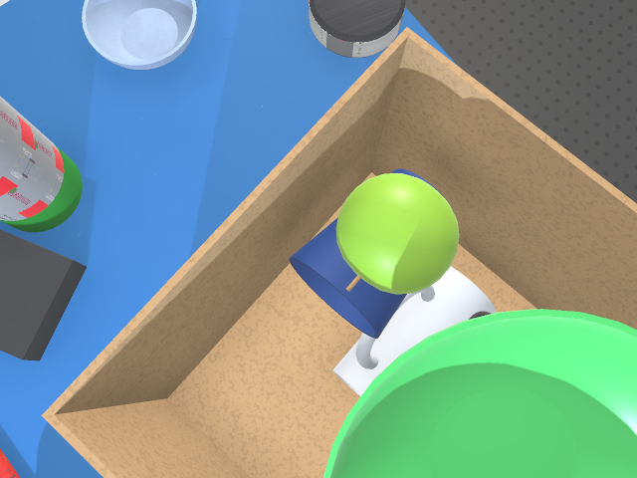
The camera sees the bowl at pixel (139,30) at a depth of 559 mm.
The camera is separated from the spot at (407,396) by 312 mm.
The spot at (506,35) has a depth from the camera of 1614 mm.
A string stretched from the spot at (107,393) to the bowl at pixel (139,30) would measure 360 mm.
The spot at (107,393) sits 329 mm from the camera.
As the crow flies, the spot at (135,162) to the spot at (506,35) is 1344 mm.
Between the spot at (135,162) and the spot at (629,441), the one that comes first in depth is the spot at (629,441).
